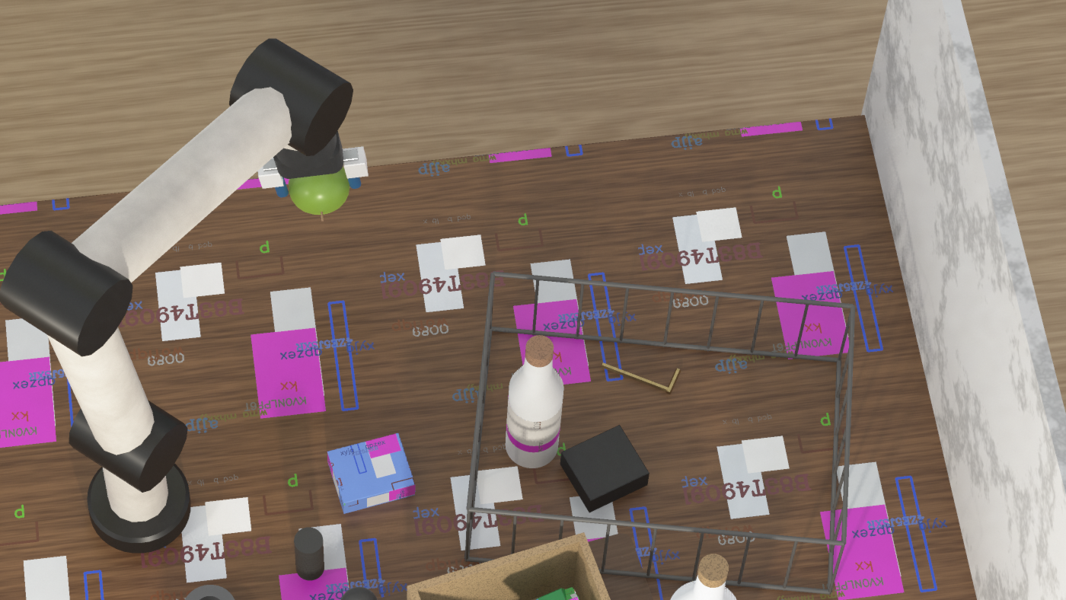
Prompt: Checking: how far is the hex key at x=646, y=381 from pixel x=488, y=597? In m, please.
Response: ~0.34 m

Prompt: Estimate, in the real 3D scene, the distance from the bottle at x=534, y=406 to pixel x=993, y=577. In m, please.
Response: ~0.53 m

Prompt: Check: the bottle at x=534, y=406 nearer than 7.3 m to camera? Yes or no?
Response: yes

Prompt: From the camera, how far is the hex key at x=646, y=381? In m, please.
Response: ~3.64 m

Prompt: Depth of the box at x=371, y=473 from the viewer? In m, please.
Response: ~3.54 m

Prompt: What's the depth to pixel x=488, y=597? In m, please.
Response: ~3.46 m

